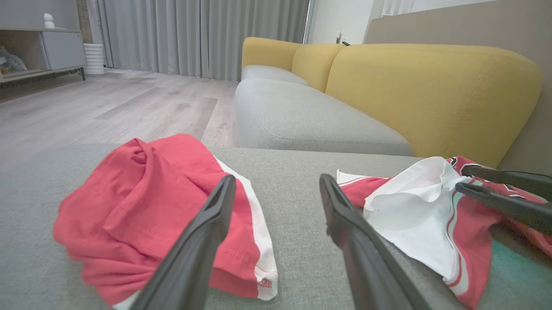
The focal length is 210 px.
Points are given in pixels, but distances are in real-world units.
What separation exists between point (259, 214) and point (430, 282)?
6.81 inches

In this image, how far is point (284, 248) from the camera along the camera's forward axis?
202 mm

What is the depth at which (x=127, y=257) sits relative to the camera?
14.9 centimetres

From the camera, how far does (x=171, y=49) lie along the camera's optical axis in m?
3.167

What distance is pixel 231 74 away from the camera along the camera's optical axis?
11.403 feet

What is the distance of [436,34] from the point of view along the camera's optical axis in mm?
1065

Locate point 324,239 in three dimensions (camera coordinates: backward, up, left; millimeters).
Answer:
(-218, -78, -50)

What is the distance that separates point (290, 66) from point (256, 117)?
2.240 metres

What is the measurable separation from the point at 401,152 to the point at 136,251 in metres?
0.794

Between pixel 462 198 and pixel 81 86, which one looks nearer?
pixel 462 198

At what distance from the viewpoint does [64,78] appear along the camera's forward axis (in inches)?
87.90

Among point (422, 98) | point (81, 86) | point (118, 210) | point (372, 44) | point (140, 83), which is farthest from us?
point (140, 83)

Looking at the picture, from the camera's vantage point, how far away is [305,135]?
24.72 inches

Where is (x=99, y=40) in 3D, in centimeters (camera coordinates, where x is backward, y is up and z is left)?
(-287.6, 178.1, 252.1)

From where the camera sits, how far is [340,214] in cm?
7.7

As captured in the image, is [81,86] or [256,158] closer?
[256,158]

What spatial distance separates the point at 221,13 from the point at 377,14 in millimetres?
2407

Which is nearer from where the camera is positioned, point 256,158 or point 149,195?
point 149,195

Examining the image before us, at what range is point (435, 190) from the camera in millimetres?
221

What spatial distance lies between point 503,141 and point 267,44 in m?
2.564

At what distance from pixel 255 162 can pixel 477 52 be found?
2.605ft

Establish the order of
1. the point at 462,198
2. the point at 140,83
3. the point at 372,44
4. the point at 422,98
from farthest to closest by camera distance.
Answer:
the point at 140,83 → the point at 372,44 → the point at 422,98 → the point at 462,198

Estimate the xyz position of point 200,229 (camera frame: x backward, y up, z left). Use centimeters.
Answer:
(-7.4, -2.3, 2.6)
